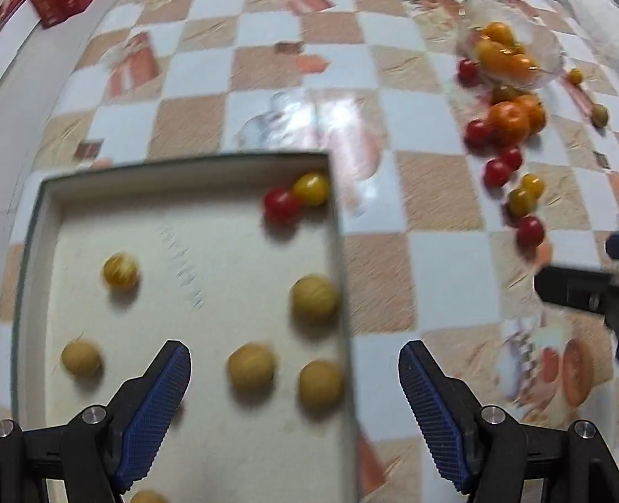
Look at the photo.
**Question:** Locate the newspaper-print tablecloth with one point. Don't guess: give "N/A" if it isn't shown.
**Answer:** N/A

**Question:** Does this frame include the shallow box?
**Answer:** yes

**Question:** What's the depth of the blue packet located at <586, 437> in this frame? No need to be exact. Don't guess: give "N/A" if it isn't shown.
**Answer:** N/A

